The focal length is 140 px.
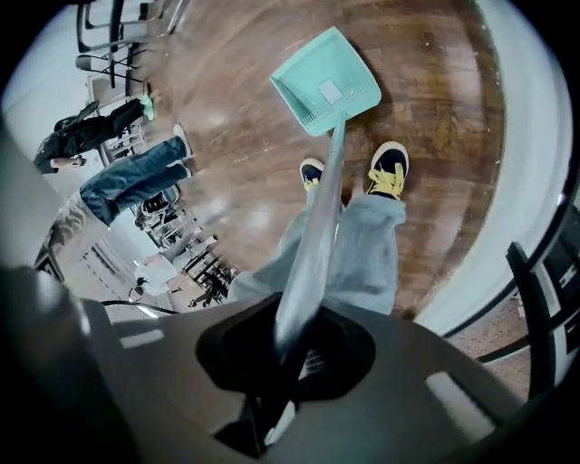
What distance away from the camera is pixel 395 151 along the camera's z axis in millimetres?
388

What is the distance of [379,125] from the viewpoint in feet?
1.256

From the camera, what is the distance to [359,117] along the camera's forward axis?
401 mm

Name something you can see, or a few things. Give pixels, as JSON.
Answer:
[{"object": "dustpan", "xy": [325, 82]}, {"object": "thin handle", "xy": [320, 240]}]

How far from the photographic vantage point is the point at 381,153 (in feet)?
1.383

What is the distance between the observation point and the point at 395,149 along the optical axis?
385 mm

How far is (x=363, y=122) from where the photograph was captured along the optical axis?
0.406m
